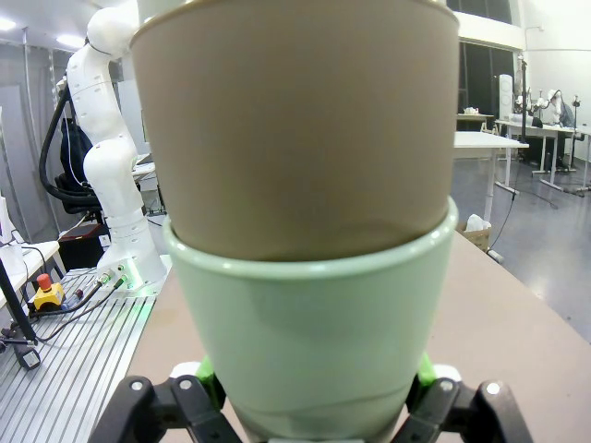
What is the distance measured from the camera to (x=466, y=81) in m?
4.613

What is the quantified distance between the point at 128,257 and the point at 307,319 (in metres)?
0.844

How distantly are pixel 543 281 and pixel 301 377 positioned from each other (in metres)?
2.048

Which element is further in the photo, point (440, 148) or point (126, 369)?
point (126, 369)

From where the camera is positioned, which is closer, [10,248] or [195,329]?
[195,329]

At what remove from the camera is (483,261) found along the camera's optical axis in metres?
0.501

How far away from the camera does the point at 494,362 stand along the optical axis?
0.304 metres

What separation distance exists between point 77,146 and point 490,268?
2713 mm

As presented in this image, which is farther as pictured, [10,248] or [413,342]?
[10,248]

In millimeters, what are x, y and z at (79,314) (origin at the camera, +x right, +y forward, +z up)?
(-535, 738, -215)

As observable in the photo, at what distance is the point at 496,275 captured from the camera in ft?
1.505

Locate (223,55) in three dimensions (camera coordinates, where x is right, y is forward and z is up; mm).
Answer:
(-10, 48, 28)

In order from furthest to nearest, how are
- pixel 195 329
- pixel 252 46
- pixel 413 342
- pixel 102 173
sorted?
pixel 102 173
pixel 195 329
pixel 413 342
pixel 252 46

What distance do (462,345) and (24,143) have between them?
437.5cm

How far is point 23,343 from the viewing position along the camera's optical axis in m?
0.506

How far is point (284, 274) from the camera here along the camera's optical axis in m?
0.061

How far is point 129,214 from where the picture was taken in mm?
775

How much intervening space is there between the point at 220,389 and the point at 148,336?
42.9 cm

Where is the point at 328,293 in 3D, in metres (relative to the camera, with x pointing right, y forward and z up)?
(0.007, 0.062, -0.012)

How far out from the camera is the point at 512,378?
0.901 ft

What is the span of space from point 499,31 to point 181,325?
6140mm

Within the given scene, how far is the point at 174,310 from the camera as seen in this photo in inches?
20.85

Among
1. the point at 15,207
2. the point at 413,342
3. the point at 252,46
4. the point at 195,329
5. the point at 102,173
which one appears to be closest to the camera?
the point at 252,46
